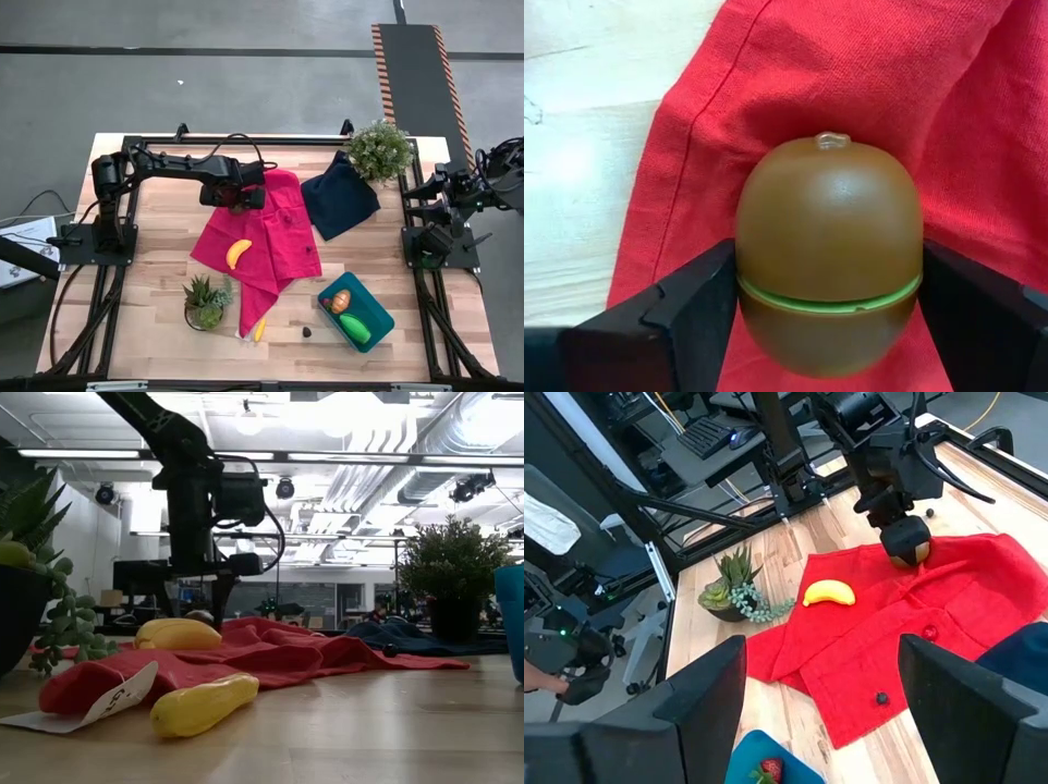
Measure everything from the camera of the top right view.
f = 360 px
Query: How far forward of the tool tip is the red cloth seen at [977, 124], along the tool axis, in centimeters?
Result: ~1.3 centimeters
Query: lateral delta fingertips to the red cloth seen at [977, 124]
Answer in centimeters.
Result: 4.3 centimeters right
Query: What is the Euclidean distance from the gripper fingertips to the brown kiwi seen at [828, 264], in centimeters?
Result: ~3.0 centimeters
